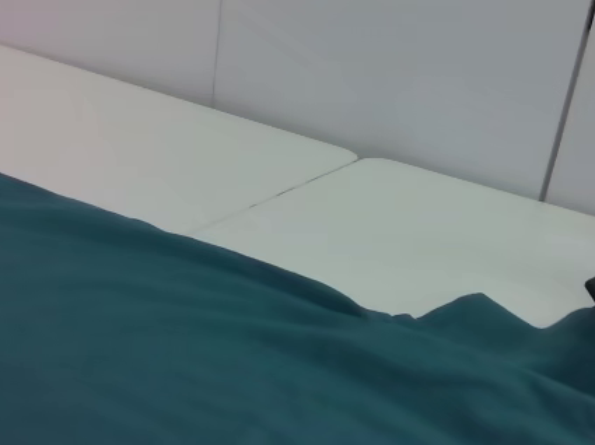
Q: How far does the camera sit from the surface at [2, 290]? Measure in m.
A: 0.507
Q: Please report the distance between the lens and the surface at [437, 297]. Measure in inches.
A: 23.0
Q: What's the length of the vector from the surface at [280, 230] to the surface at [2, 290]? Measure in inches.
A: 8.8
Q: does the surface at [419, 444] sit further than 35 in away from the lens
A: Nope
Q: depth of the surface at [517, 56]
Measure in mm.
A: 802
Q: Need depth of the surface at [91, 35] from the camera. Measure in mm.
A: 1031
